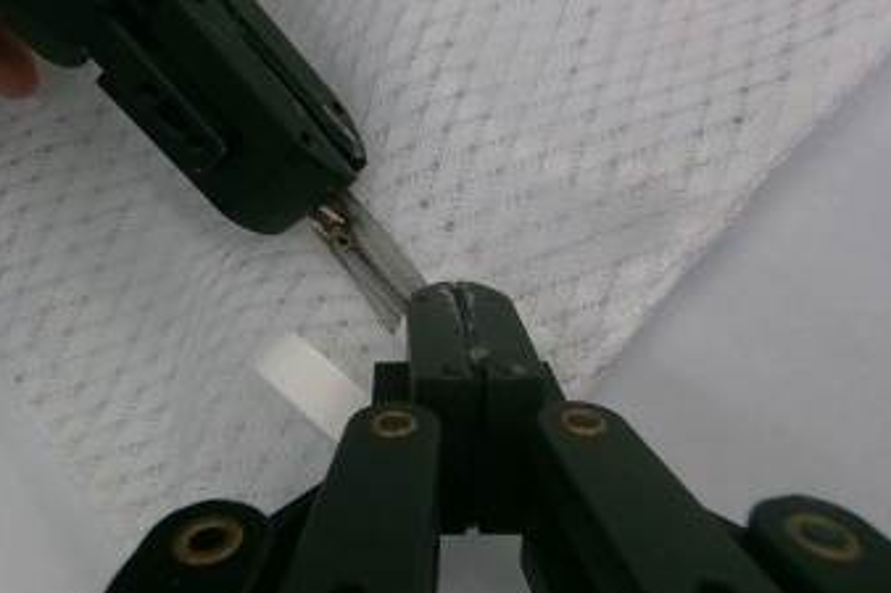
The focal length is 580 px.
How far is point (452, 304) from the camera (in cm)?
9.2
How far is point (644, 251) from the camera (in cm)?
11.3
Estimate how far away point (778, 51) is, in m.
0.120
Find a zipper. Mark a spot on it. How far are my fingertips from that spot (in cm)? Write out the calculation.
Where the fingertips would meet: at (466, 349), depth ~ 11.2 cm
Zipper: at (386, 275), depth ~ 12.0 cm
Forward = object depth - fingertip depth = 12.0 - 11.2 = 0.8 cm
Right of the fingertips ~ -1.6 cm
Down from the fingertips ~ -1.5 cm
Straight-line distance = sqrt(forward**2 + right**2 + down**2) = sqrt(0.8**2 + (-1.6)**2 + (-1.5)**2) = 2.3 cm
